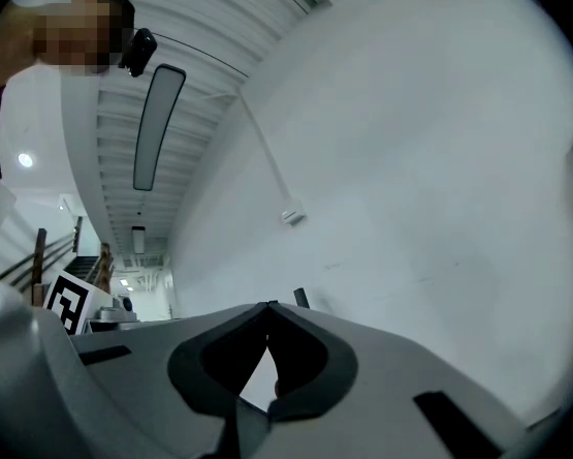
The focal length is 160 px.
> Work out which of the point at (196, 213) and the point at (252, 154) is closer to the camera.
the point at (252, 154)
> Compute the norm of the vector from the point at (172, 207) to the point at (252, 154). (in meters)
1.928 meters
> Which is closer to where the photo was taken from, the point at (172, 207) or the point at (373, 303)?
the point at (373, 303)
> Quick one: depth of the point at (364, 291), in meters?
0.492 meters
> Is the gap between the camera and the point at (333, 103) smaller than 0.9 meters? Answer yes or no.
yes
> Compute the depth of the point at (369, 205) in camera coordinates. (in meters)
0.491 meters
